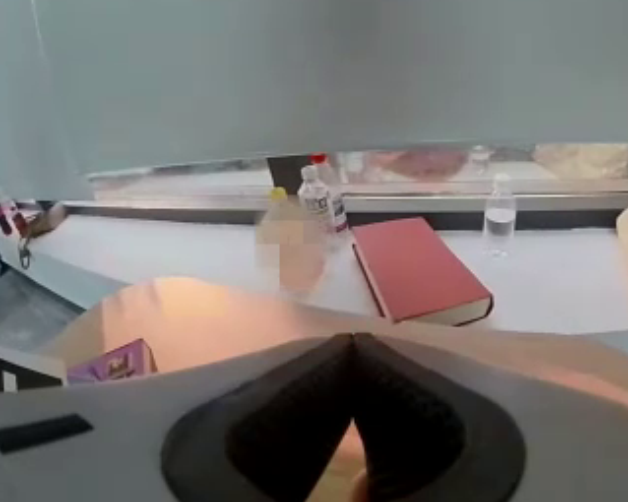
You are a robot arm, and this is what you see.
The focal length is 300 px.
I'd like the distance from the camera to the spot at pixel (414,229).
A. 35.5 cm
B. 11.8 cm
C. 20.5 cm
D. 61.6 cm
D
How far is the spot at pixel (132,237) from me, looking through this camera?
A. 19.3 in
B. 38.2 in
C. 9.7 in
B
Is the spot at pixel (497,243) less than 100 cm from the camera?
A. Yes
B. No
A
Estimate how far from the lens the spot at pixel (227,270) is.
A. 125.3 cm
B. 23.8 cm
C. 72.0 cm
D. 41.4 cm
C
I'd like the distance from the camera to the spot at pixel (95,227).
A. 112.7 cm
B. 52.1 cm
A
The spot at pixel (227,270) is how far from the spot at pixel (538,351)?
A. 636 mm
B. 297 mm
A
